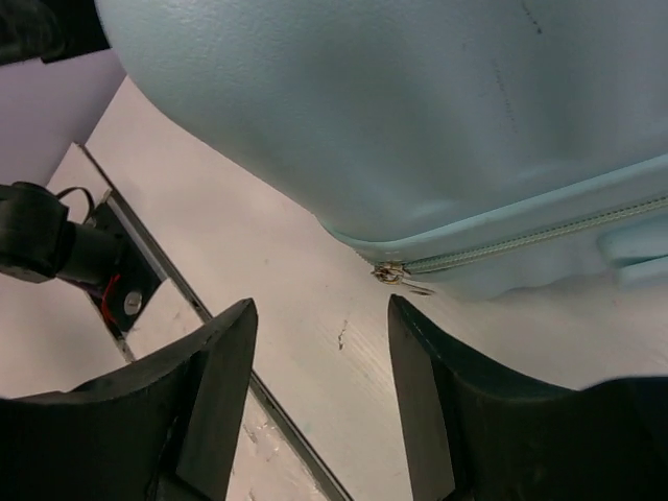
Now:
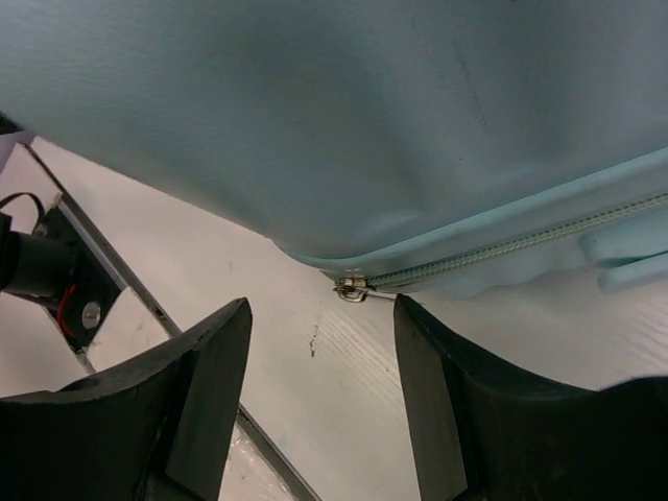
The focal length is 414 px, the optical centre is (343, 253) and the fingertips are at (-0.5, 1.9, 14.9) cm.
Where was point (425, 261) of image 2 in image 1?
[456, 248]
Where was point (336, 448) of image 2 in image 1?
[358, 436]
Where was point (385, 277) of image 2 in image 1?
[420, 262]
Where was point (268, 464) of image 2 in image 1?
[292, 449]
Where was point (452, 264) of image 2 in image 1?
[480, 252]
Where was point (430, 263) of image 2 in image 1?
[461, 250]
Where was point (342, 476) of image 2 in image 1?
[363, 463]
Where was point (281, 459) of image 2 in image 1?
[303, 445]
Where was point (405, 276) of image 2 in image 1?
[438, 261]
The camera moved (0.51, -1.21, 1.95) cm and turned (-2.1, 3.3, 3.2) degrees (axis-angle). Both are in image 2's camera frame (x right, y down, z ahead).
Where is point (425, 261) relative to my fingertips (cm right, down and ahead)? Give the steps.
Same point in image 1: (456, 248)
Lens distortion: small
With the camera's turn undone = (456, 248) rotated by (2.1, -3.3, -3.2) degrees = (430, 227)
Parallax in y = 227 - 261 = -34 px
Pixels from centre = 227 - 253 = -26 px
Depth = (focal length * move down - pixels from centre * move ahead) / parallax = (414 * (-1.21) - (-26) * 1.95) / (-34) = (-500.94 - (-50.7)) / (-34) = -450.24 / (-34) = 13.2 cm
Right of the camera = (x - centre x) * depth / focal length = (425 - 343) * 13.2 / 414 = 2.6 cm
Down from the camera = (y - centre y) * depth / focal length = (261 - 253) * 13.2 / 414 = 0.3 cm
Offset = (right, down, depth) - fingertips = (2.6, 0.3, 13.2) - (-0.5, 1.9, 14.9) = (3.1, -1.6, -1.7) cm
Between the fingers? no
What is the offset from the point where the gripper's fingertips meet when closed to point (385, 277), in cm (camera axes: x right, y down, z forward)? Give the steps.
Same point in image 1: (420, 262)
Lens distortion: small
With the camera's turn undone = (420, 262) rotated by (2.1, -3.3, -3.2) degrees = (396, 243)
Parallax in y = 243 - 277 = -34 px
Pixels from centre = 243 - 253 = -10 px
Depth = (focal length * move down - pixels from centre * move ahead) / parallax = (414 * (-1.21) - (-10) * 1.95) / (-34) = (-500.94 - (-19.5)) / (-34) = -481.44 / (-34) = 14.2 cm
Right of the camera = (x - centre x) * depth / focal length = (385 - 343) * 14.2 / 414 = 1.4 cm
Down from the camera = (y - centre y) * depth / focal length = (277 - 253) * 14.2 / 414 = 0.8 cm
Offset = (right, down, depth) - fingertips = (1.4, 0.8, 14.2) - (-0.5, 1.9, 14.9) = (1.9, -1.1, -0.7) cm
Between the fingers? maybe
